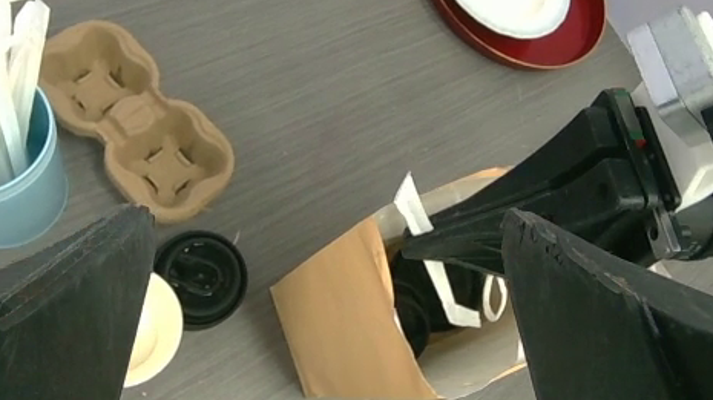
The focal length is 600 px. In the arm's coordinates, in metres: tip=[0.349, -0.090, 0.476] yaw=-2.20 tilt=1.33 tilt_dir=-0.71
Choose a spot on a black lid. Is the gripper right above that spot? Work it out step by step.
Black lid: pixel (201, 262)
Where the gripper would land: (177, 366)
Offset right in the picture ≈ 0.009 m
Offset up in the picture ≈ 0.086 m
Picture right, in the arm's axes = (cos(yaw), sin(yaw)) = (cos(-2.20), sin(-2.20)) = (-0.589, -0.808)
Picture up, in the arm's axes = (-sin(yaw), cos(yaw)) = (0.808, -0.589)
Move = offset right × picture right + offset up × picture up = 0.009 × (-0.589, -0.808) + 0.086 × (0.808, -0.589) = (0.064, -0.058) m
New position = tip + move = (0.349, -0.090) + (0.064, -0.058) = (0.413, -0.148) m
Length of the move = √(0.064² + (-0.058)²) = 0.086 m
Lined up (within 0.02 m)? 0.086 ≥ 0.02, so no
